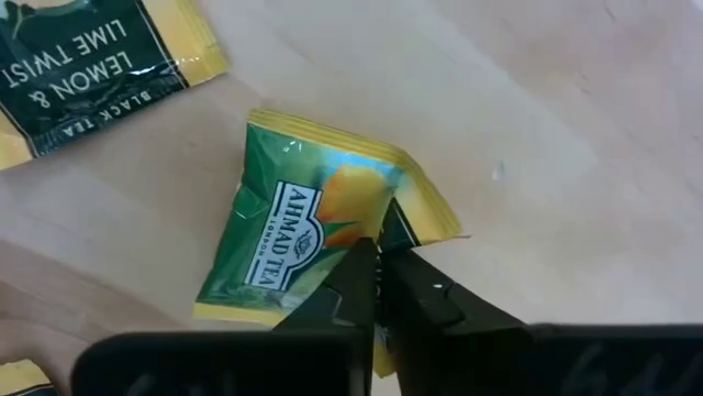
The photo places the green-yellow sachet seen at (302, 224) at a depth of 10.2 centimeters.
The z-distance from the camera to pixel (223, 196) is 9.9 centimeters.
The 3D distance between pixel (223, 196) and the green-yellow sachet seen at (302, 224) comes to 2.3 centimeters.
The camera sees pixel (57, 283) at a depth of 10.2 centimeters.
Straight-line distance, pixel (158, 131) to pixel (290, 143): 3.4 centimeters.
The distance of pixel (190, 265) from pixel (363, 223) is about 5.2 centimeters.
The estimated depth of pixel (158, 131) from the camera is 9.2 centimeters.
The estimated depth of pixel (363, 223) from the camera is 10.4 centimeters.
